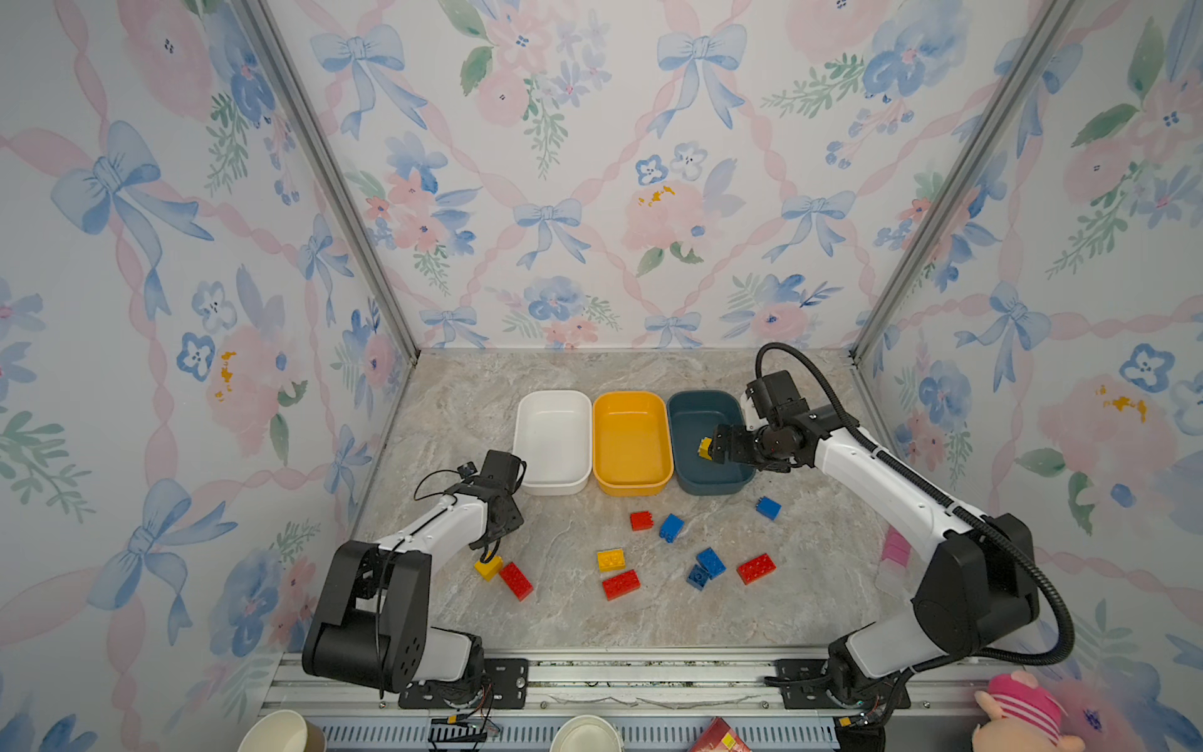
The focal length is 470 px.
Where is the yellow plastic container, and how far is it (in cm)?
(633, 435), 106.4 cm
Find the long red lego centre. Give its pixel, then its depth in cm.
(615, 588), 83.9 cm
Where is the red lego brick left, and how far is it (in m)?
(514, 578), 0.845 m
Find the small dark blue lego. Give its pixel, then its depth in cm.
(698, 577), 85.1 cm
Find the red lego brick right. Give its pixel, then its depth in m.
(763, 566), 0.862 m
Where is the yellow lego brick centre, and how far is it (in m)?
(611, 560), 0.882 m
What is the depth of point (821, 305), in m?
1.155
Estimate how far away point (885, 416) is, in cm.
116.6
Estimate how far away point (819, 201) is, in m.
0.960
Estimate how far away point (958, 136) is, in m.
0.858
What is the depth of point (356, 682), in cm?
42.7
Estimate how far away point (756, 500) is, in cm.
96.4
